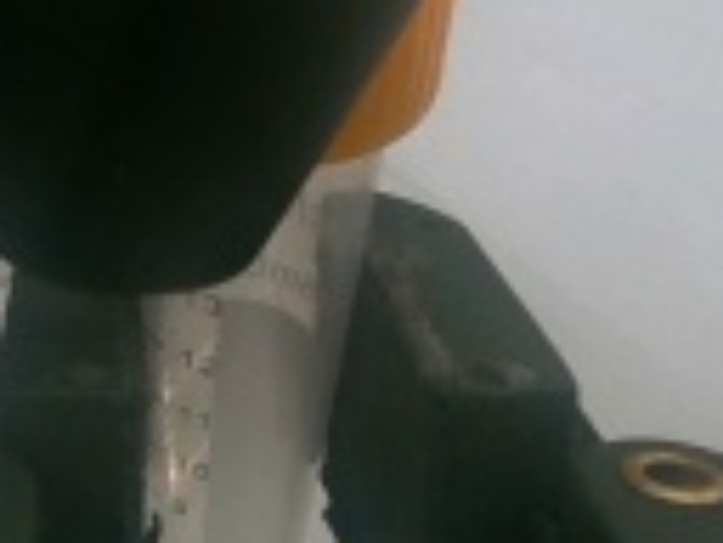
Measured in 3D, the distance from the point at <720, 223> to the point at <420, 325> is 8.0 in.
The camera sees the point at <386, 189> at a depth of 10.7 in.
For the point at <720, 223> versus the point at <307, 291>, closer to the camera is the point at <307, 291>.
